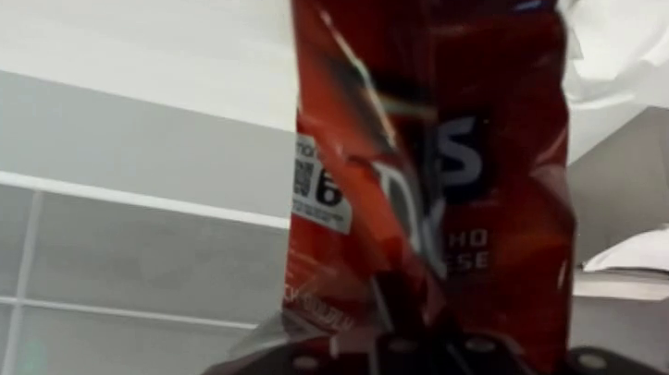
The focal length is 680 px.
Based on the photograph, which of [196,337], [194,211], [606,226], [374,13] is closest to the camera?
[374,13]

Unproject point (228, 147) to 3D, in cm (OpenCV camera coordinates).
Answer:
(-10.2, -3.8, 64.5)

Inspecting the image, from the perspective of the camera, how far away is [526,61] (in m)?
0.15

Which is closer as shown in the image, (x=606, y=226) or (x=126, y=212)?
(x=126, y=212)

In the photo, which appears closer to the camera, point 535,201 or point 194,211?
point 535,201

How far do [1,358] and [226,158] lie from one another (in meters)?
0.27

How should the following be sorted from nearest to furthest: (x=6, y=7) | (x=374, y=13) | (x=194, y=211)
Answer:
(x=374, y=13), (x=6, y=7), (x=194, y=211)

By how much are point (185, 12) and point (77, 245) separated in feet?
0.70

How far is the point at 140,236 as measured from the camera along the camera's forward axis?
0.58 metres

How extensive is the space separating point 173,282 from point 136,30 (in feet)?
0.70

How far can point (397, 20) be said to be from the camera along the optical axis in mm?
135

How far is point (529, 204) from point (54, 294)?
1.564 ft

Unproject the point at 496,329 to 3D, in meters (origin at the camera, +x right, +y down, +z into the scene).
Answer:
(0.035, 0.031, 0.149)

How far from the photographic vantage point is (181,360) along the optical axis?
0.56 meters

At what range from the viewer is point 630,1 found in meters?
0.52

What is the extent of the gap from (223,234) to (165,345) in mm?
120

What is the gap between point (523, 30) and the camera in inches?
5.79

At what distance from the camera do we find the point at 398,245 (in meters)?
0.14

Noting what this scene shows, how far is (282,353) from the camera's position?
11.8 cm

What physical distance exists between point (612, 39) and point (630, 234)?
0.671 feet

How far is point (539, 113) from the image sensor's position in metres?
0.15

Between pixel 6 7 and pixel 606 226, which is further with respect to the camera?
pixel 606 226

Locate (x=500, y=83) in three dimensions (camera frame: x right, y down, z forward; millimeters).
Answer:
(34, -22, 149)
